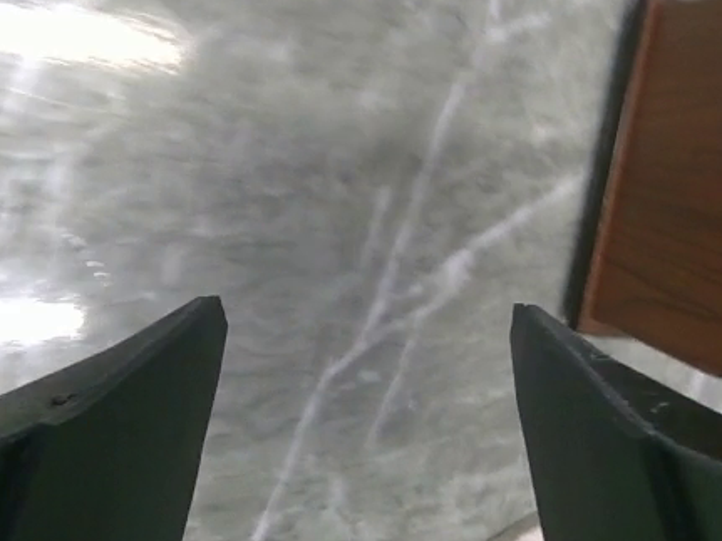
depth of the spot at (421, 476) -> 28.9 centimetres
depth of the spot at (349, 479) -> 27.9 centimetres
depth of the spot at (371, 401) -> 27.3 centimetres
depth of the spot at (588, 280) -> 27.4 centimetres
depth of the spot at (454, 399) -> 28.5 centimetres
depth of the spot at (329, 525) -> 28.1 centimetres
